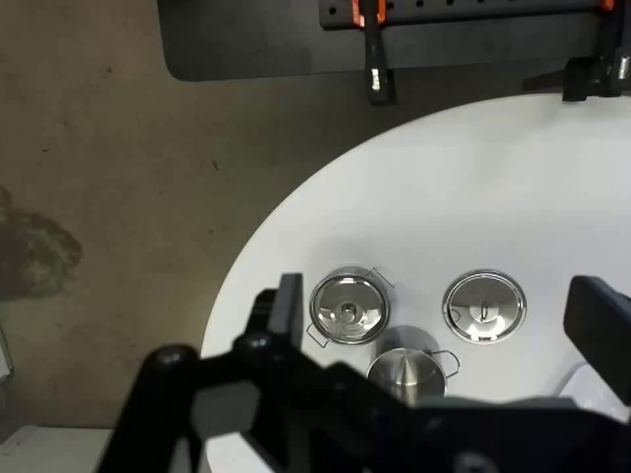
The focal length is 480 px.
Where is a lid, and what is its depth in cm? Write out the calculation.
Position in the image: (483, 297)
Opposite edges: (451, 328), (517, 284)
Apparent span = sqrt((517 - 451)**2 + (328 - 284)**2) = 79 px
True span ~ 9.8 cm
Distance = focal length * true span / apparent span = 480 * 9.8 / 79 = 59.5 cm
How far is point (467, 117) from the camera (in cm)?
54.7
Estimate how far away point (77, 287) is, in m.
1.632
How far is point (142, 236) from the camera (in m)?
1.536
